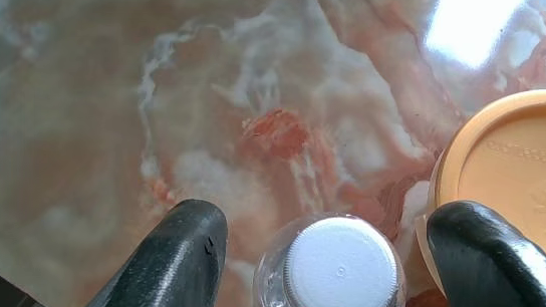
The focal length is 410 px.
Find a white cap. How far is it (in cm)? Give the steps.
Pixel: (341, 271)
Edge pixels: (285, 273), (397, 273)
Span in the image = 397 - 285 = 112 px
Real span ~ 2.6 cm
Distance from the camera = focal length * real span / span in the image = 410 * 2.6 / 112 = 9.5 cm
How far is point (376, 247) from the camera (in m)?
0.097
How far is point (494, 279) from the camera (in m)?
0.072
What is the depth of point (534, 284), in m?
0.064
